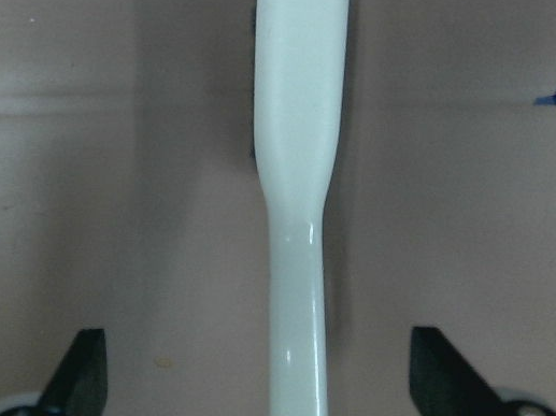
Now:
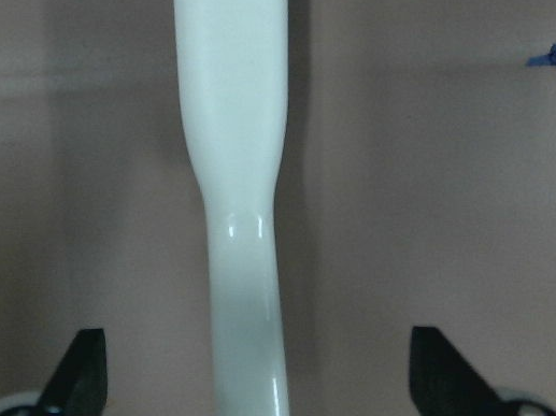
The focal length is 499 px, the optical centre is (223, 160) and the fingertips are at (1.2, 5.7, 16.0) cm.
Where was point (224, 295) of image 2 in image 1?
[279, 291]
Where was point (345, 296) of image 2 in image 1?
[370, 289]
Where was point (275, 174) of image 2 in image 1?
[326, 192]
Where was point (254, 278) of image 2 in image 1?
[304, 278]
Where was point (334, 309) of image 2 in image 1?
[360, 299]
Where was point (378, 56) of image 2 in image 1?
[410, 90]
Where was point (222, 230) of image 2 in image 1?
[280, 235]
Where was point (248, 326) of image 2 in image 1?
[299, 319]
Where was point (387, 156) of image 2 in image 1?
[412, 174]
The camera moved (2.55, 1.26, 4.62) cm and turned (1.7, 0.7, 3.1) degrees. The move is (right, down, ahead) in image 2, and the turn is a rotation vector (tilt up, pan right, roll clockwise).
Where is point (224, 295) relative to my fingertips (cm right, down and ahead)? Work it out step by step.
In image 1: (279, 291)
Lens distortion: small
Corrected for the turn = (279, 291) rotated by (-1.7, -0.7, -3.1) degrees = (281, 304)
Parallax in x = 281 - 224 = 57 px
Pixels from centre = 281 - 223 = 58 px
Depth = (focal length * move right - pixels from centre * move ahead) / parallax = (499 * 2.55 - 58 * 4.62) / 57 = (1272.45 - 267.96) / 57 = 1004.49 / 57 = 17.6 cm
Right of the camera = (x - centre x) * depth / focal length = (224 - 223) * 17.6 / 499 = 0.0 cm
Down from the camera = (y - centre y) * depth / focal length = (295 - 160) * 17.6 / 499 = 4.8 cm
From the fingertips = (right, down, depth) - fingertips = (0.0, 4.8, 17.6) - (1.2, 5.7, 16.0) = (-1.2, -0.9, 1.6) cm
Is that point where the fingertips would close? no
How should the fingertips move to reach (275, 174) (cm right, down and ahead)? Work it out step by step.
In image 1: (326, 192)
Lens distortion: small
Corrected for the turn = (326, 192) rotated by (-1.7, -0.7, -3.1) degrees = (322, 201)
Parallax in x = 322 - 275 = 47 px
Pixels from centre = 322 - 223 = 99 px
Depth = (focal length * move right - pixels from centre * move ahead) / parallax = (499 * 2.55 - 99 * 4.62) / 47 = (1272.45 - 457.38) / 47 = 815.07 / 47 = 17.3 cm
Right of the camera = (x - centre x) * depth / focal length = (275 - 223) * 17.3 / 499 = 1.8 cm
Down from the camera = (y - centre y) * depth / focal length = (174 - 160) * 17.3 / 499 = 0.5 cm
From the fingertips = (right, down, depth) - fingertips = (1.8, 0.5, 17.3) - (1.2, 5.7, 16.0) = (0.6, -5.2, 1.3) cm
Is that point where the fingertips would close? no
